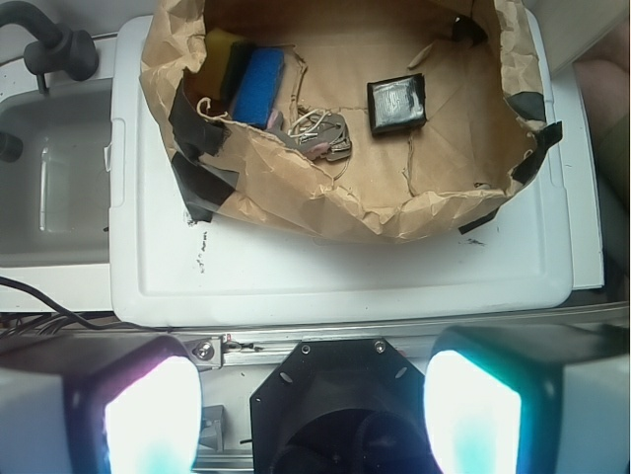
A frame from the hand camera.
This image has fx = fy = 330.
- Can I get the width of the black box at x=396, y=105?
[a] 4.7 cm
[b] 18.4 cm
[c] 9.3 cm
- a
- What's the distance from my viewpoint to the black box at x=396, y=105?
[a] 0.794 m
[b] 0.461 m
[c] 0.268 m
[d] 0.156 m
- c
